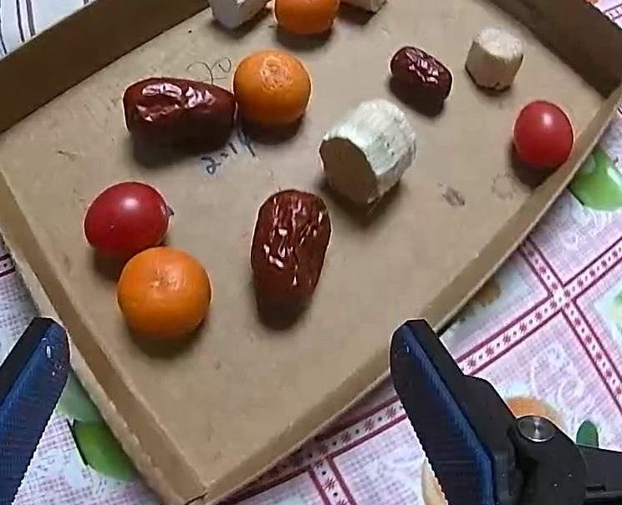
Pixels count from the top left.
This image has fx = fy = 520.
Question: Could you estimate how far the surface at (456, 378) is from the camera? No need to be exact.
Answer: Its depth is about 10 centimeters.

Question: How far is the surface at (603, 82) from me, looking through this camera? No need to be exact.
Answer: It's roughly 25 centimeters from the lens.

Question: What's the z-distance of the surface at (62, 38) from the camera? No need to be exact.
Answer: Approximately 21 centimeters.

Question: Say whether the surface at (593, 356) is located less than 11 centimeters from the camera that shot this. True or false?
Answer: False

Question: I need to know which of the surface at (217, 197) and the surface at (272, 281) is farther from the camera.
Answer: Probably the surface at (217, 197).

